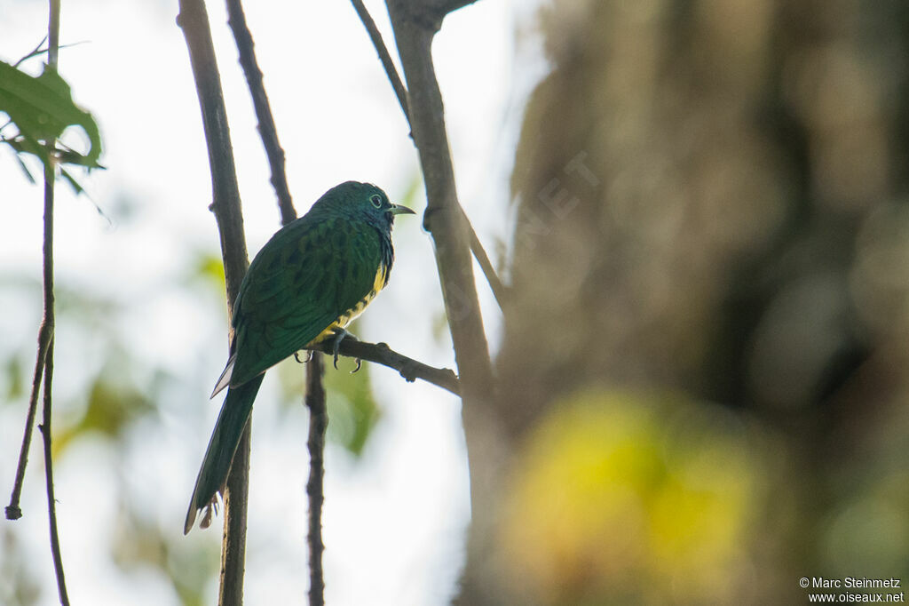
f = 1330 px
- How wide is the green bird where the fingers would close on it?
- 6.1 centimeters
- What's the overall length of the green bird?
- 20.7 centimeters
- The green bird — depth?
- 67.6 centimeters
